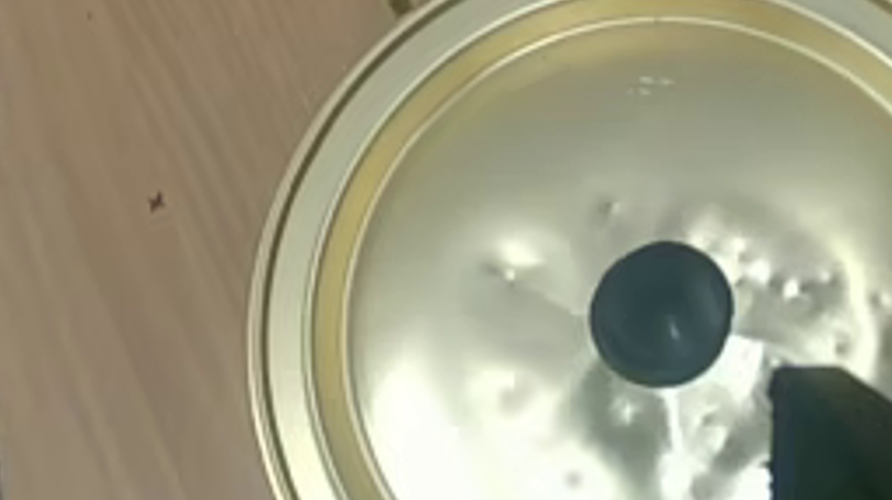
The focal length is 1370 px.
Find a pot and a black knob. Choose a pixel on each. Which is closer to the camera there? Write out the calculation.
Pot: pixel (648, 166), depth: about 28.6 cm
Black knob: pixel (666, 295), depth: about 25.3 cm
Comparison: 25.3 < 28.6
Closer to the camera: black knob
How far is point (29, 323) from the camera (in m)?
0.36
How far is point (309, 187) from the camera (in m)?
0.29
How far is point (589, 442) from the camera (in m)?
0.27
